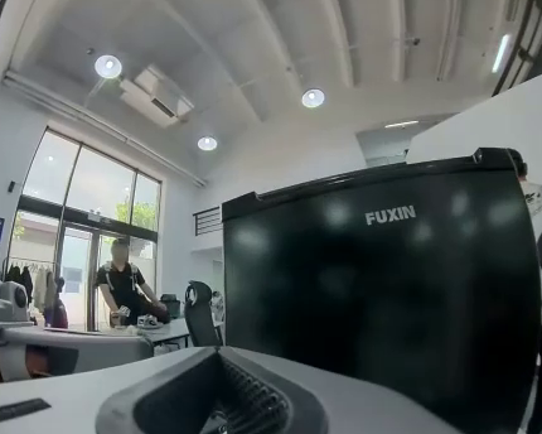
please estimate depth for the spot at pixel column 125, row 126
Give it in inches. Roughly 150.9 in.
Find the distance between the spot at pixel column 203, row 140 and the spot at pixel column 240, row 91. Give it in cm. Roughly 165.2 cm.
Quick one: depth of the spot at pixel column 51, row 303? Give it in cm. Roughly 159.5 cm.
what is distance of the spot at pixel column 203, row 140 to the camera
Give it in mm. Roughly 4891 mm.
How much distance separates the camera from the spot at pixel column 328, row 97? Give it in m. Roughly 5.600 m.
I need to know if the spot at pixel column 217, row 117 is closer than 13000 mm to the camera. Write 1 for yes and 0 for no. 1
